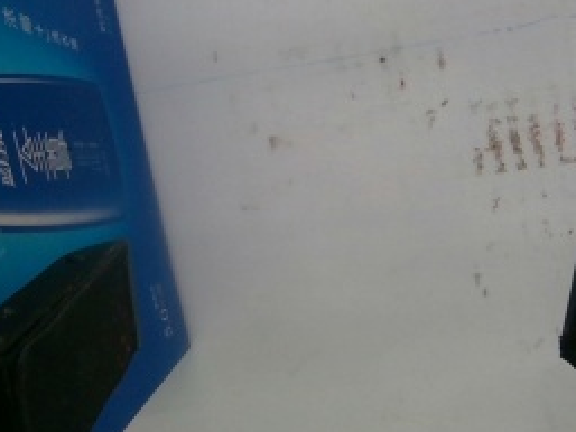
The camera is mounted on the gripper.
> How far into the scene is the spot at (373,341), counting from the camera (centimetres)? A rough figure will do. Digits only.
30
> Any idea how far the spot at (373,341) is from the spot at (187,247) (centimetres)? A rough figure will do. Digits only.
13
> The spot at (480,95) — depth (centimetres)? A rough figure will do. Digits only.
27
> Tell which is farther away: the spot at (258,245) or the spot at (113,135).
spot at (258,245)
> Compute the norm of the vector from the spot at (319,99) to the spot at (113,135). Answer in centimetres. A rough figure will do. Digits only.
11
